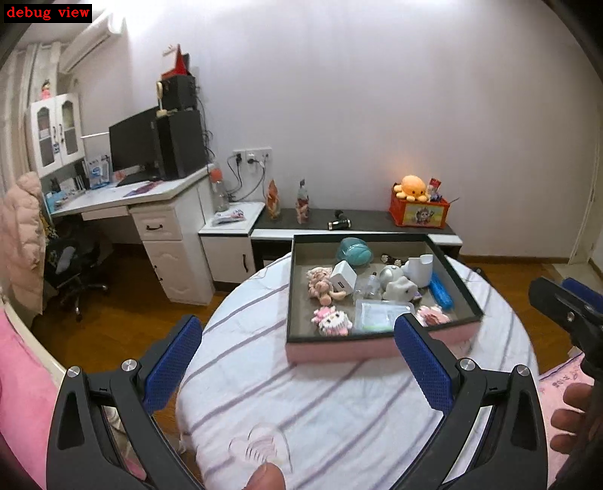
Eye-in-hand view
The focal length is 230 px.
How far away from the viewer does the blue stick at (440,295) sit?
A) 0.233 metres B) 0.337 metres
B)
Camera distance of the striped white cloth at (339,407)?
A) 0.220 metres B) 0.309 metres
A)
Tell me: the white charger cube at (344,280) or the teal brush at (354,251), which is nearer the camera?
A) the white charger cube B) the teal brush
A)
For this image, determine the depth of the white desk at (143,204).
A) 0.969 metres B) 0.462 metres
A)
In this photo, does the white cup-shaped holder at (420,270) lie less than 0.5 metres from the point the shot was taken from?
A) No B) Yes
B)
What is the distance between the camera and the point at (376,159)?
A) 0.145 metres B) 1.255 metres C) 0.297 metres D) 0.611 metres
B)
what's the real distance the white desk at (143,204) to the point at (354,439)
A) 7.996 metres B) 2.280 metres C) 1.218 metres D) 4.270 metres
C)
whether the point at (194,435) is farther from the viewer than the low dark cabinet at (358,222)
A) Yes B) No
B)
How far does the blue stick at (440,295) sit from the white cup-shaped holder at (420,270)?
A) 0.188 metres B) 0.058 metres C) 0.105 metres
B)
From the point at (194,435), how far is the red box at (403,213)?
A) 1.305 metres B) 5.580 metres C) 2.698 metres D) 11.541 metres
A)
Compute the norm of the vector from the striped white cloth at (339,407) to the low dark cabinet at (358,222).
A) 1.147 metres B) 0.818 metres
A)
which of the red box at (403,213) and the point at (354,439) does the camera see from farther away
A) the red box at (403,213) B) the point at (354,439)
A)
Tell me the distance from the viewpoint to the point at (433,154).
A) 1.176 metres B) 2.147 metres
A)
